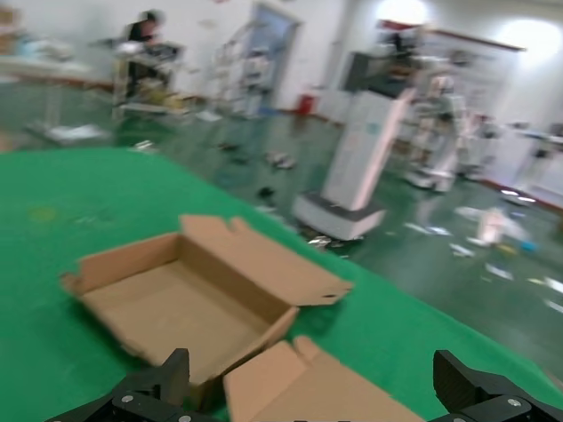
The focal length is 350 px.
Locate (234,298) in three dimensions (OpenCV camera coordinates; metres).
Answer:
(-0.076, 0.141, 0.562)

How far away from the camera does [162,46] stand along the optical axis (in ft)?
15.04

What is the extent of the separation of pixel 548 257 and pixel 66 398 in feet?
15.62

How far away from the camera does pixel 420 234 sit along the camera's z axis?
11.166 ft

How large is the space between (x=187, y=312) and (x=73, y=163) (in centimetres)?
57.6

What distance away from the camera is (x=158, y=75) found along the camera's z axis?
4670mm

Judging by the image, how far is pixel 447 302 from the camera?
2343 mm

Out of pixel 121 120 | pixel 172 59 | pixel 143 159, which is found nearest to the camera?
pixel 143 159

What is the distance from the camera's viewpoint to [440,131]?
184.96 inches

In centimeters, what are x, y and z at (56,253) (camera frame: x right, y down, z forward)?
(-35.3, 6.7, 54.4)

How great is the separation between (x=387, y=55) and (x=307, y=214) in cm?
124.0

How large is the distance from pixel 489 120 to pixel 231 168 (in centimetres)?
449.1

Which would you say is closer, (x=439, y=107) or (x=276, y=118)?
(x=439, y=107)

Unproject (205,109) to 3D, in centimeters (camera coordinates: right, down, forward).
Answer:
(-128.9, -173.1, 596.1)

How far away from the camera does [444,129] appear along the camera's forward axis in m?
4.66

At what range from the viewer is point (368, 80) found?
241.7 centimetres

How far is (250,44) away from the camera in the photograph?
5943mm

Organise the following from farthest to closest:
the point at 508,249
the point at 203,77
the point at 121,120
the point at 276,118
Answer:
the point at 276,118, the point at 203,77, the point at 121,120, the point at 508,249

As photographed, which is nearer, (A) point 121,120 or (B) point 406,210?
(B) point 406,210

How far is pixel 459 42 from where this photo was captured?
5616 mm

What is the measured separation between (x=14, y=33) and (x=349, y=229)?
2652mm

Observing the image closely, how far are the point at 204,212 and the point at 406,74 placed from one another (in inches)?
83.03

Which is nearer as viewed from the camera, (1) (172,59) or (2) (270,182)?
(2) (270,182)
